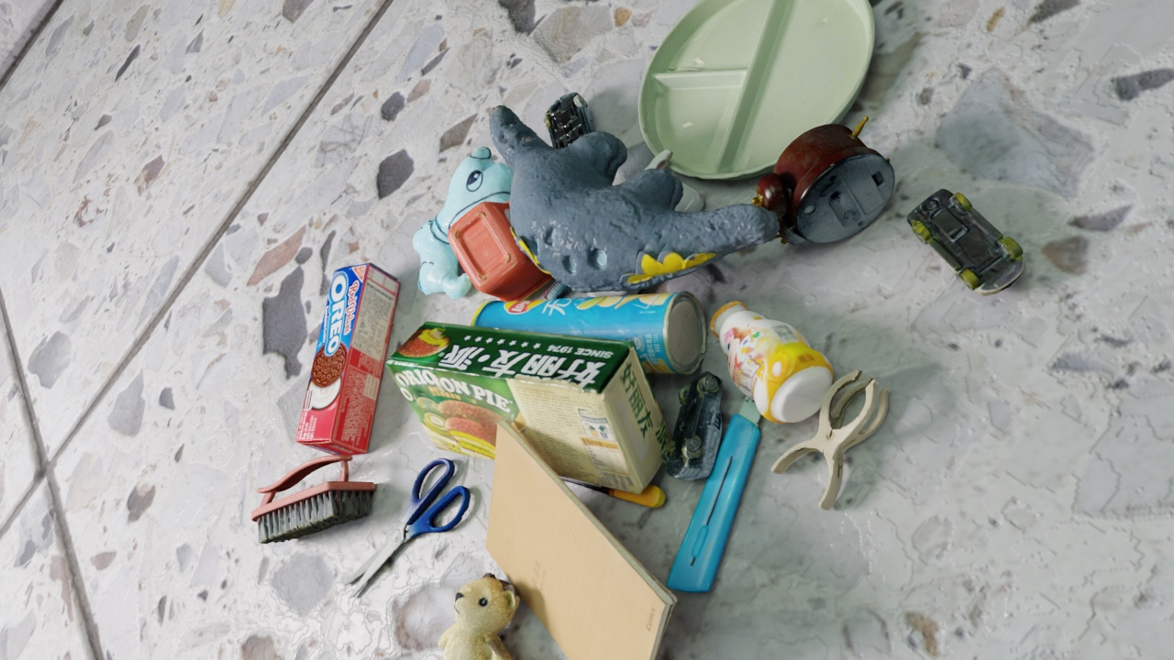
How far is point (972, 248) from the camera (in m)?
0.59
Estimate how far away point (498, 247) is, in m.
0.78
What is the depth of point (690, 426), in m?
0.65
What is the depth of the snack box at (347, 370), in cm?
92.4
